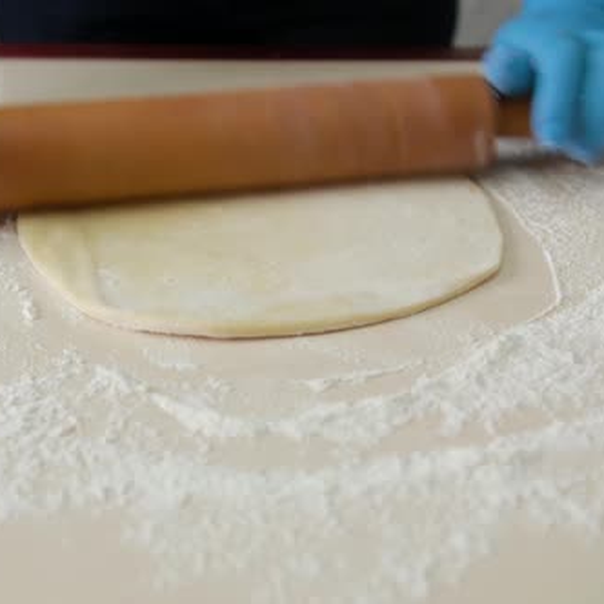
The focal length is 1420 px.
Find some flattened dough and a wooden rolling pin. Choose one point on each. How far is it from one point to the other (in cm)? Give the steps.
Flattened dough: pixel (270, 257), depth ≈ 77.9 cm
Wooden rolling pin: pixel (221, 140), depth ≈ 81.6 cm
Offset across the image ≈ 7.4 cm
Depth offset = 81.6 - 77.9 = 3.7 cm
Straight-line distance = √(offset across the image² + depth offset²) = √(7.4² + 3.7²) = 8.3 cm
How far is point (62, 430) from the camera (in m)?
0.669
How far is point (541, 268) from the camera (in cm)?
78.0
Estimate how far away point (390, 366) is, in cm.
71.1
